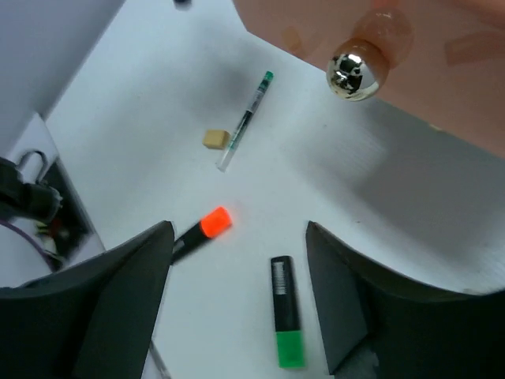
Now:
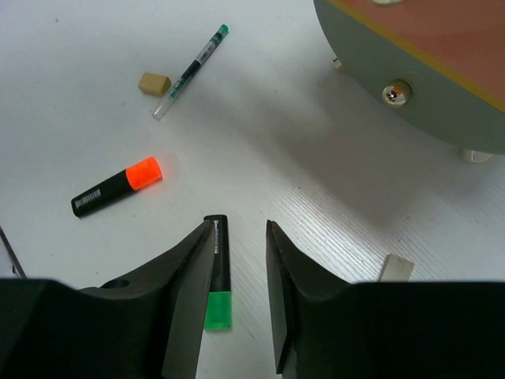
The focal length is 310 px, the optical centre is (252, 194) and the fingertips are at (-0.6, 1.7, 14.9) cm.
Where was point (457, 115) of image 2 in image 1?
out of view
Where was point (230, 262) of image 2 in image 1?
[298, 302]
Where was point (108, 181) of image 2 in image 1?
[189, 232]
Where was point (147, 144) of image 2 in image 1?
[216, 194]
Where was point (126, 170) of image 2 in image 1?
[201, 221]
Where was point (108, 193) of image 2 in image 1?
[190, 242]
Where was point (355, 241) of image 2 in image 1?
[427, 275]
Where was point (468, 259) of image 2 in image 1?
out of view
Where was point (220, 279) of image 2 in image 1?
[290, 318]
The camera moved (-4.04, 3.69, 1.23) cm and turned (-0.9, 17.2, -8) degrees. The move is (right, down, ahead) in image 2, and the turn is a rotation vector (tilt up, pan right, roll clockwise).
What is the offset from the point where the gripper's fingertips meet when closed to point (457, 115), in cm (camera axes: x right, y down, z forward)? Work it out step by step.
Same point in image 1: out of view, so can't triangulate
Depth by eye ≈ 23.0 cm
Right of the camera ≈ 15.4 cm
Down from the camera ≈ -5.9 cm
From the fingertips = (right, down, depth) − fingertips = (15.4, -5.9, 23.0) − (-0.6, 1.7, 14.9) = (16.0, -7.6, 8.1) cm
Between the fingers? no
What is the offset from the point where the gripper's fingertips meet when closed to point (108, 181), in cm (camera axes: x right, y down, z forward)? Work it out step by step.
Same point in image 1: (189, 232)
Lens distortion: small
Corrected for the turn = (189, 232) rotated by (0.9, -17.2, 8) degrees = (78, 214)
Disparity in y = 214 − 181 = 33 px
Pixels from centre = 214 − 194 = 20 px
Depth = (focal length × move down − pixels from centre × move ahead) / disparity = (310 × 3.69 − 20 × 1.23) / 33 = (1143.9 − 24.6) / 33 = 1119.3 / 33 = 33.9 cm
Right of the camera ≈ -15.9 cm
Down from the camera ≈ -1.4 cm
From the fingertips = (right, down, depth) − fingertips = (-15.9, -1.4, 33.9) − (-0.6, 1.7, 14.9) = (-15.3, -3.1, 19.0) cm
Between the fingers? no
